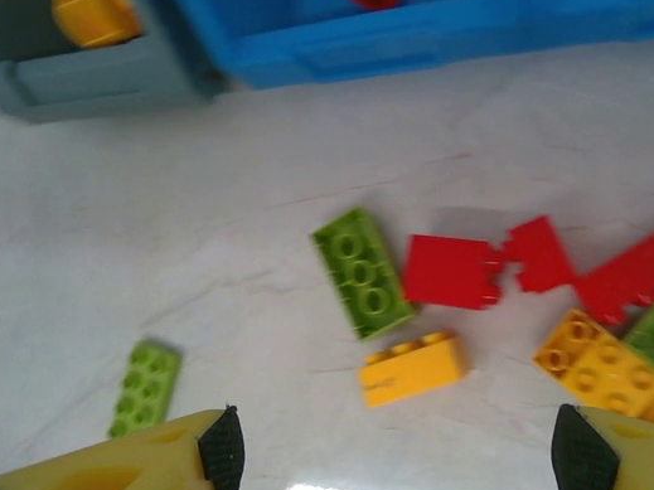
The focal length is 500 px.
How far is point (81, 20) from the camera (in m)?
0.311
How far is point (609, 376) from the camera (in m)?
0.213
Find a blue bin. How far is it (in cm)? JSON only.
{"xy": [272, 19], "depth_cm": 28.2}
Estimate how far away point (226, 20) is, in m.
0.242
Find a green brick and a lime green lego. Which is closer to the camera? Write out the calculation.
Green brick: at (350, 248), depth ≈ 26.0 cm
Lime green lego: at (155, 364), depth ≈ 30.0 cm
Depths: 26.0 < 30.0
Closer to the camera: green brick
